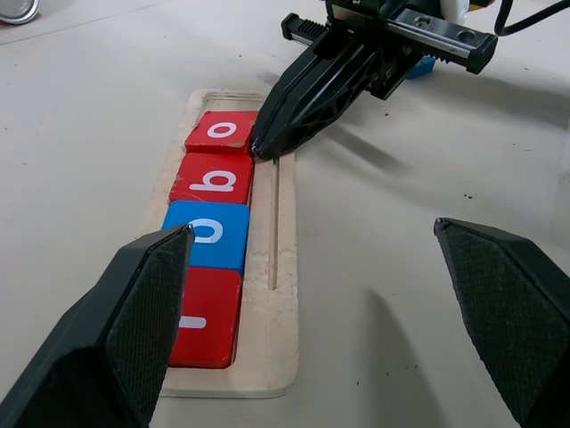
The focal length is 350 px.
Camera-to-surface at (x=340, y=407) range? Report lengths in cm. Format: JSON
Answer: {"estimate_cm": 10.4}
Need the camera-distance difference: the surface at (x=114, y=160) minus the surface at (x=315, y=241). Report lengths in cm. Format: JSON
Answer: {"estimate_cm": 2.9}
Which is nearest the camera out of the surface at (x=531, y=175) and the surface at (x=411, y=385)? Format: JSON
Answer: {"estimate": "surface at (x=411, y=385)"}
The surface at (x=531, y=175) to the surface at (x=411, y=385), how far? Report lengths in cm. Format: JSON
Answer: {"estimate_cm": 13.9}
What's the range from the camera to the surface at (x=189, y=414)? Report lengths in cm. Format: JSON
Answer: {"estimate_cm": 10.1}
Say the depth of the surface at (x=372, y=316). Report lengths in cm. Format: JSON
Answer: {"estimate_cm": 12.4}
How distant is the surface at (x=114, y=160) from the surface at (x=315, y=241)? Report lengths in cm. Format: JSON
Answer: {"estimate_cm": 11.0}
